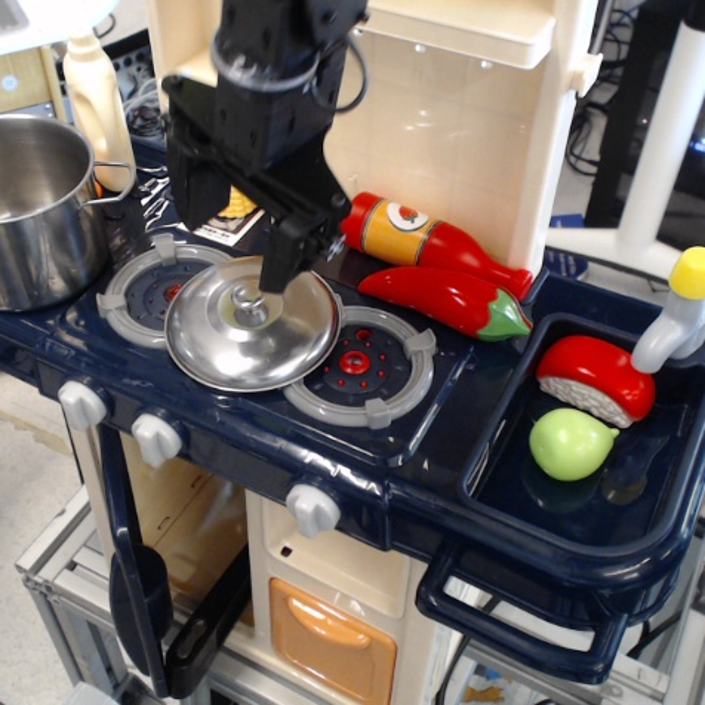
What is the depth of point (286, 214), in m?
0.38
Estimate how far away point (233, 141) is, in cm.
36.2
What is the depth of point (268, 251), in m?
0.39
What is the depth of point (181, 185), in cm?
40.4
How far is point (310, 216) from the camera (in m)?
0.37
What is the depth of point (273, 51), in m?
0.32
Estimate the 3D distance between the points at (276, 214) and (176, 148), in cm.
5.2
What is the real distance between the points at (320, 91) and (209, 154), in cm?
6.2
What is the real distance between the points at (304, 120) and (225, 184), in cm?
7.8
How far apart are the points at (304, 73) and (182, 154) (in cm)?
8.0
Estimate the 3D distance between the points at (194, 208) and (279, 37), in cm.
12.5
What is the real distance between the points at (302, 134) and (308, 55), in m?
0.04
